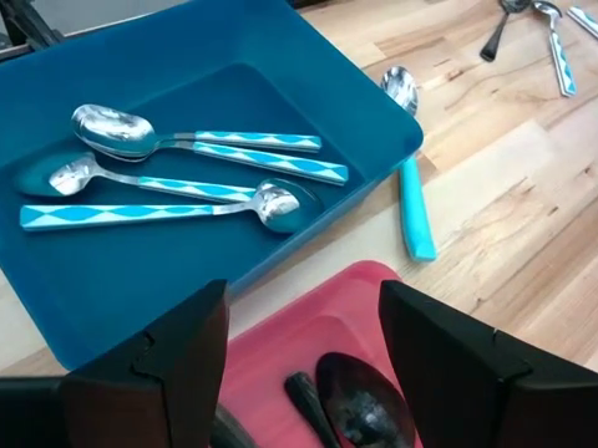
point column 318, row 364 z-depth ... 0.255m
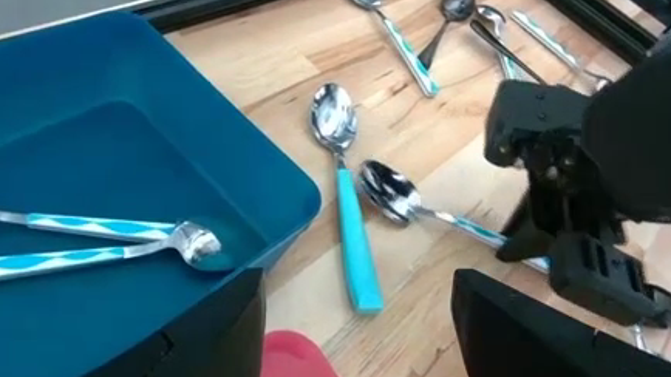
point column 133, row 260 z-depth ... 0.290m
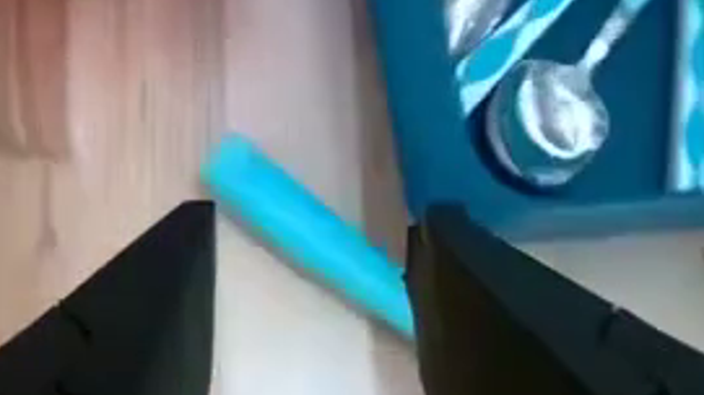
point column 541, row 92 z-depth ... 0.286m
